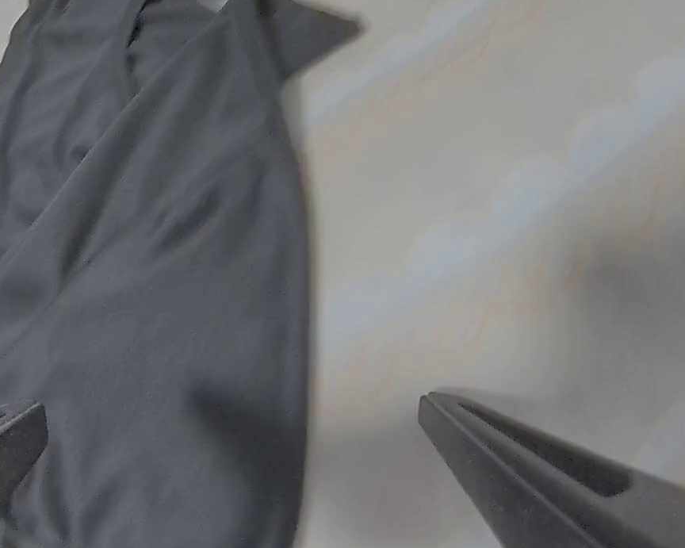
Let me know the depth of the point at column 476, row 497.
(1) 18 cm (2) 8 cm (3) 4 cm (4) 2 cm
2
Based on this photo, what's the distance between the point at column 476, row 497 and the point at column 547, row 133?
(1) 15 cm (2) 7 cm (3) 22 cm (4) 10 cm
4
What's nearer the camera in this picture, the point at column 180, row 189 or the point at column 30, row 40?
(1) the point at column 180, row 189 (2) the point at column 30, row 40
1
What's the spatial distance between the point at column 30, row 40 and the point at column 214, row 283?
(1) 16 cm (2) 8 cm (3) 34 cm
3
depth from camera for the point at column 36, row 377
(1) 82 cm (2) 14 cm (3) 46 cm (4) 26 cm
2
